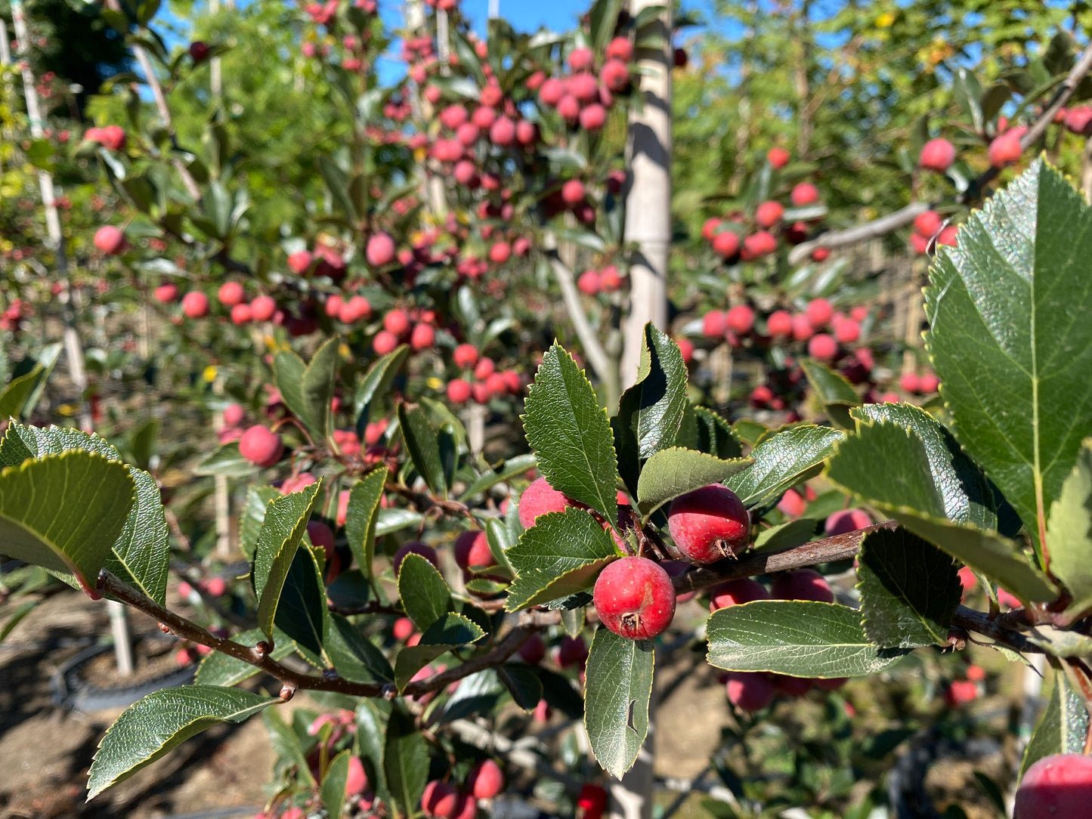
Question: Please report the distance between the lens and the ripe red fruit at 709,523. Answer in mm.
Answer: roughly 154 mm

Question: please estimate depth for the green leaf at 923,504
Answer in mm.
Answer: roughly 119 mm

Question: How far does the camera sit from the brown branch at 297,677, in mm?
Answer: roughly 172 mm

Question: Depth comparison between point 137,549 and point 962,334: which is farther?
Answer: point 137,549

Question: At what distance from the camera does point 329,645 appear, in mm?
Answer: roughly 198 mm

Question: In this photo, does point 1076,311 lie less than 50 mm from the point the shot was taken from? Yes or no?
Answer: no

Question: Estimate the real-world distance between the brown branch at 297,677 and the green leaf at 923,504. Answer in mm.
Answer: roughly 133 mm

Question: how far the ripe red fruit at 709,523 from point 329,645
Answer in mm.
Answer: roughly 106 mm

